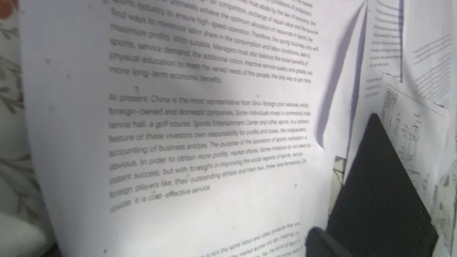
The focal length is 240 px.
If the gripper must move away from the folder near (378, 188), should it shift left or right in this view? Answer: Left.
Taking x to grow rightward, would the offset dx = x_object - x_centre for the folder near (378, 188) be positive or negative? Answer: Positive.
